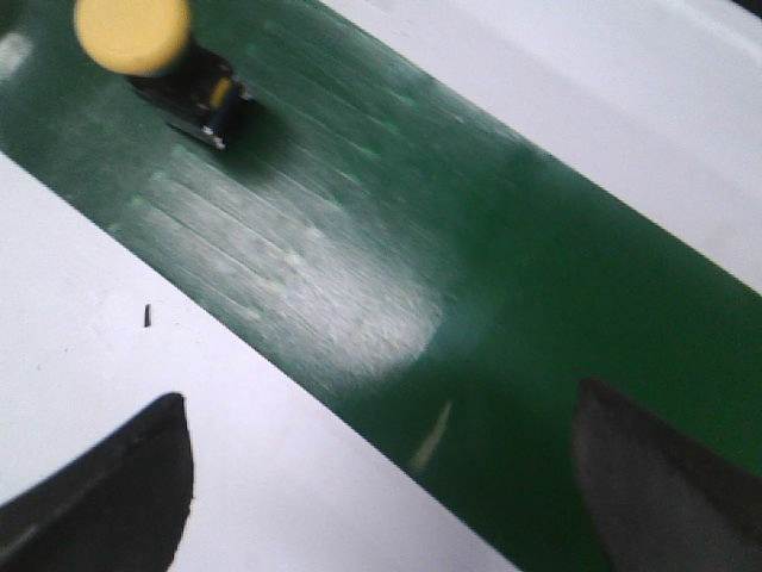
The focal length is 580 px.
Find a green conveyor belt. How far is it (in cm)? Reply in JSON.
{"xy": [417, 262], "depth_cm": 25.5}
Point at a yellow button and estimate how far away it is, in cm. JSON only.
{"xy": [133, 36], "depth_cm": 20.5}
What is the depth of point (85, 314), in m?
0.33
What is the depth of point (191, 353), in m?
0.32
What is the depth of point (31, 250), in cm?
33.8
